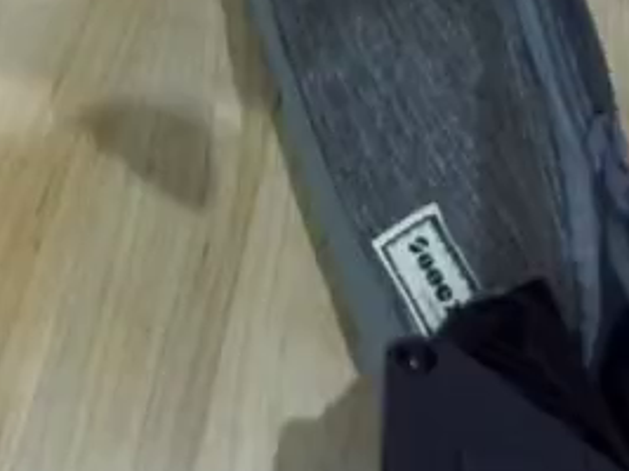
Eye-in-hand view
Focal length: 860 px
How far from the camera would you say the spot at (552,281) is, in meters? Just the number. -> 0.180
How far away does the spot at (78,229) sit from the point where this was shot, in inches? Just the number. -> 10.0
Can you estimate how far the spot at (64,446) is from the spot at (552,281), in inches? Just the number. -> 5.2
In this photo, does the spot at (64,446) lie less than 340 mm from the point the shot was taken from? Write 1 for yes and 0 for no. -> 1
